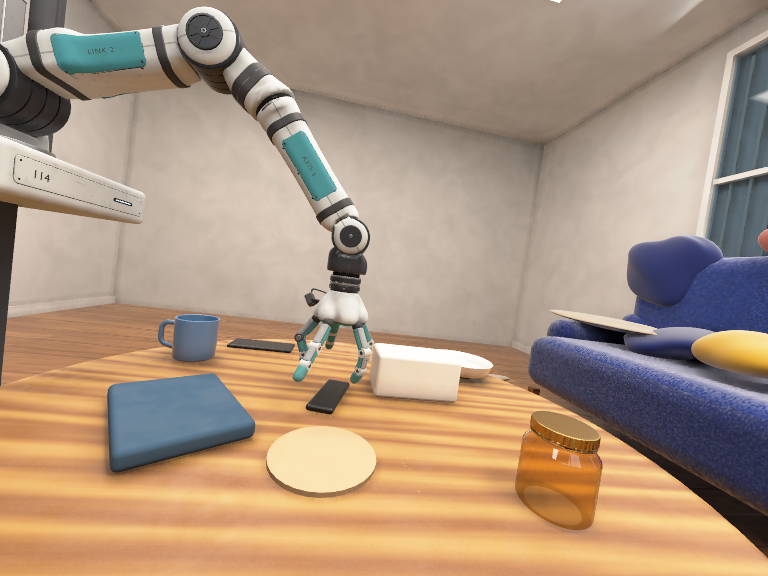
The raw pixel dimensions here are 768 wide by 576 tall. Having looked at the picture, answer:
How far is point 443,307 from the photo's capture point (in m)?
4.148

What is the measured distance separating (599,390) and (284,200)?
11.934 ft

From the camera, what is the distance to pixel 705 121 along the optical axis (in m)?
2.292

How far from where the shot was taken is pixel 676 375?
48.83 inches

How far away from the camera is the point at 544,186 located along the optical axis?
4.106 meters

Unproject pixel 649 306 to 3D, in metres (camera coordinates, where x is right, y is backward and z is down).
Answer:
(1.814, -2.044, 0.126)

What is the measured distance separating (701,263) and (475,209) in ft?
8.578

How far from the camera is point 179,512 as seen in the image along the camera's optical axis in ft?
0.924

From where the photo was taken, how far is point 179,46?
1.641 feet

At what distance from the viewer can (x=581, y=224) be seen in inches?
132.65

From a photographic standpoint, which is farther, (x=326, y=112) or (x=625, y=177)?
(x=326, y=112)

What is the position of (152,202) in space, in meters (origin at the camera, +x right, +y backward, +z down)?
(-2.755, -3.559, -1.018)

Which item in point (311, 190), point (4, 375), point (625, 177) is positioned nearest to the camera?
point (311, 190)

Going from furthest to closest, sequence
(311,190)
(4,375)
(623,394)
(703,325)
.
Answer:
(703,325)
(4,375)
(623,394)
(311,190)

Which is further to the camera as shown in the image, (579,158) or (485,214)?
(485,214)

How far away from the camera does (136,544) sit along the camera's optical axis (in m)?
0.246

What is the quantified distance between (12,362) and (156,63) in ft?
7.059

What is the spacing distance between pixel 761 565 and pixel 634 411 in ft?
4.065

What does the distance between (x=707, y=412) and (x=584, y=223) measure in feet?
9.068

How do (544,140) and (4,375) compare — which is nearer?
(4,375)

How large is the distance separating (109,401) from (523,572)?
539mm

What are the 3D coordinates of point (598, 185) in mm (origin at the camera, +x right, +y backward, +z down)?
(2300, -3208, -1099)

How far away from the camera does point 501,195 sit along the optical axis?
4180mm
